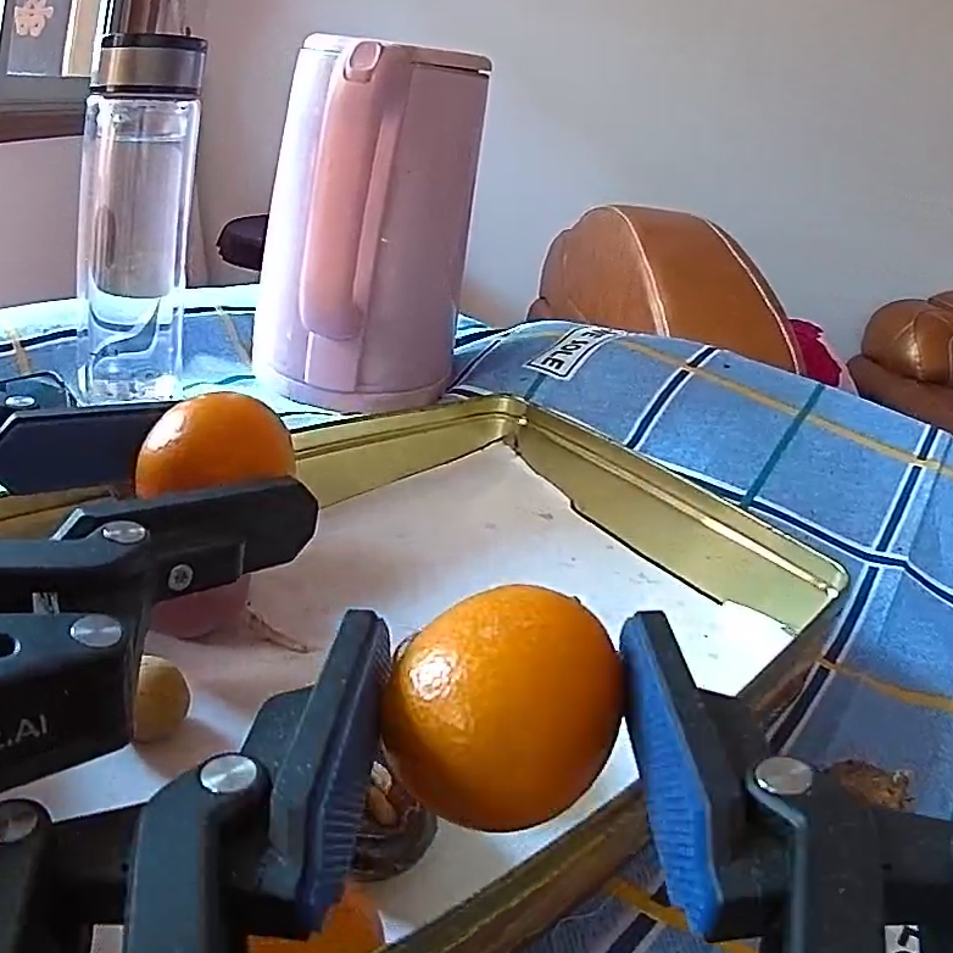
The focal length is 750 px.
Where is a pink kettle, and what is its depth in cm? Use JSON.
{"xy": [384, 124], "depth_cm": 35.7}
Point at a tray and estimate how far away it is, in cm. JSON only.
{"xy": [696, 542], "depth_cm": 31.5}
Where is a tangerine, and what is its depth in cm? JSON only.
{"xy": [506, 696], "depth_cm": 9.8}
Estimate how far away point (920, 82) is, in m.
2.175
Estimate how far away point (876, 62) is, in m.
2.163
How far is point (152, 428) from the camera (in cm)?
16.1
